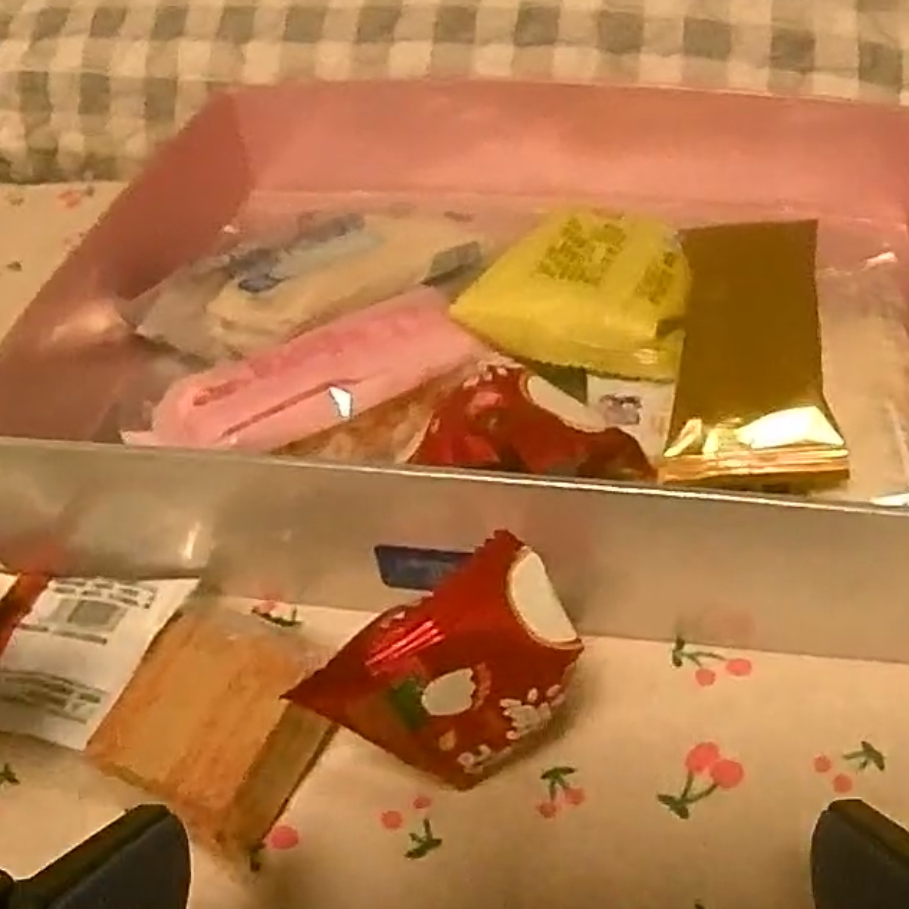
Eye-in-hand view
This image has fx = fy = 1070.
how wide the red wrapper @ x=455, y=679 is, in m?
roughly 0.041 m

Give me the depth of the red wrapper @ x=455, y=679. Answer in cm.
Approximately 18.0 cm.

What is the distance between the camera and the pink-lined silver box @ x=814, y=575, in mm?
I'd say 207 mm.

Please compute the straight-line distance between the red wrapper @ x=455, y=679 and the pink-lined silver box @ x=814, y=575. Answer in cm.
I get 7.7 cm.

